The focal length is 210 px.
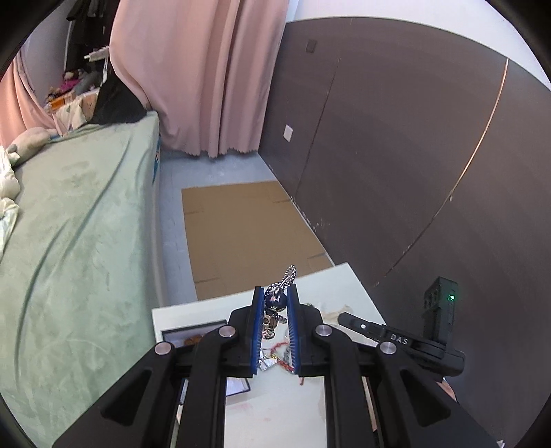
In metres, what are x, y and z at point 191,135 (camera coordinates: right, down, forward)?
(-0.619, -0.742, 1.349)

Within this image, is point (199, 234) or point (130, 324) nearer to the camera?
point (130, 324)

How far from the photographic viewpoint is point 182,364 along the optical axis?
6.2 cm

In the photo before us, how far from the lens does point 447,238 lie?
0.516m

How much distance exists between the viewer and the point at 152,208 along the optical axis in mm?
731

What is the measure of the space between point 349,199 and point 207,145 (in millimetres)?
1137

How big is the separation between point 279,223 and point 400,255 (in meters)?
0.697

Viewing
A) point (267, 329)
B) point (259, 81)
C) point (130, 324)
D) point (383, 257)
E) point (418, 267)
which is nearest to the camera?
point (267, 329)

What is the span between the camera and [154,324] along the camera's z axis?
0.310 m

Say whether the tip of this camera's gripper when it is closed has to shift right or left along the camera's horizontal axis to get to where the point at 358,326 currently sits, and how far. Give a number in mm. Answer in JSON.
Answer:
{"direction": "right", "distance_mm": 106}

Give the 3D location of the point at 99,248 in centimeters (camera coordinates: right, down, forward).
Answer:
(-41.9, 3.0, 37.7)

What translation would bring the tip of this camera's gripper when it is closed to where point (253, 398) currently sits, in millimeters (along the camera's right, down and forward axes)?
(-34, 225, 135)

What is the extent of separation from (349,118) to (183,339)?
98.7 centimetres

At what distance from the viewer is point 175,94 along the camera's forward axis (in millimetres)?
1072

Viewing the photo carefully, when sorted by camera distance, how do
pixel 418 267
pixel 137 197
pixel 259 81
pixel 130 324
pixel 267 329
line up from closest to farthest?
pixel 267 329 < pixel 130 324 < pixel 137 197 < pixel 418 267 < pixel 259 81

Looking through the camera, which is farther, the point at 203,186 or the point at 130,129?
the point at 203,186

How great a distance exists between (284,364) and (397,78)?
0.938 m

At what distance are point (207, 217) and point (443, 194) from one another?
1.112m

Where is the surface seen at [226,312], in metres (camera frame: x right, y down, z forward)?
(-0.090, 0.139, 0.365)

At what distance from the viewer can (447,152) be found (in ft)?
1.508

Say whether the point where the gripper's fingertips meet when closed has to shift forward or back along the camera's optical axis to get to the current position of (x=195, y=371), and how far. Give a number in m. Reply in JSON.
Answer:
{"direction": "back", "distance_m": 0.077}

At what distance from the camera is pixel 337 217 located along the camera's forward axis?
1.016m

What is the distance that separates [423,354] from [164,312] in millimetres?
396

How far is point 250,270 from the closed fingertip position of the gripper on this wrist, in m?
0.857

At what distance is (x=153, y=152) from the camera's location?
0.822 metres

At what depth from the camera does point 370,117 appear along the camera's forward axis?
70.3 centimetres

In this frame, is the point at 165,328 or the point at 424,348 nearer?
the point at 424,348
